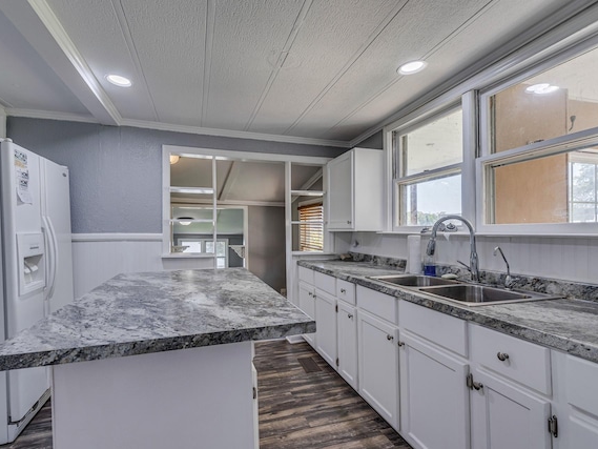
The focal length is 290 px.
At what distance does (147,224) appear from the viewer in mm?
2839

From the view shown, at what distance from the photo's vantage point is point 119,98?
2.30m

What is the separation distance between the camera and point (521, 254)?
1.73 meters

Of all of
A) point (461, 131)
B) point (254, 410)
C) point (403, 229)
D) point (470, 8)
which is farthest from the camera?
point (403, 229)

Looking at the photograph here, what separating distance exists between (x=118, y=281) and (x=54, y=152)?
5.96 ft

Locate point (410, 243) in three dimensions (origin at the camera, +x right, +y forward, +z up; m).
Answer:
(0.85, 2.29, -0.15)

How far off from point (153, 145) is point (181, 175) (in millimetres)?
1490

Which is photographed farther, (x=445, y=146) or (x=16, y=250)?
(x=445, y=146)

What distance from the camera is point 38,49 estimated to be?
1.54 metres

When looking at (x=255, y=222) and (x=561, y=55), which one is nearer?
(x=561, y=55)

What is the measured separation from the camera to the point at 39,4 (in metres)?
1.28

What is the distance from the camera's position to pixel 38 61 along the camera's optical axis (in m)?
1.80

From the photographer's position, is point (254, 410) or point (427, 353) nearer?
point (254, 410)

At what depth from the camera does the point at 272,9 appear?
1.41 meters

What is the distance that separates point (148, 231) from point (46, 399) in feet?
4.80

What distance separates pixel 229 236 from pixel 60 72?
4343mm

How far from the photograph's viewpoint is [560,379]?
0.98 m

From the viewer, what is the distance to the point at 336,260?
3.41 m

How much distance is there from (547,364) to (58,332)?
5.01ft

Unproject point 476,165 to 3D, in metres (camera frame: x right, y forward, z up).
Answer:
(1.16, 1.97, 0.39)

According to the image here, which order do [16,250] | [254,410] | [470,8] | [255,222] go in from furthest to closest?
[255,222]
[16,250]
[470,8]
[254,410]

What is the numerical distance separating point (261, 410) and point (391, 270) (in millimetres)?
1459

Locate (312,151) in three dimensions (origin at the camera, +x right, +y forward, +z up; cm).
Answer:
(15, 348, 86)
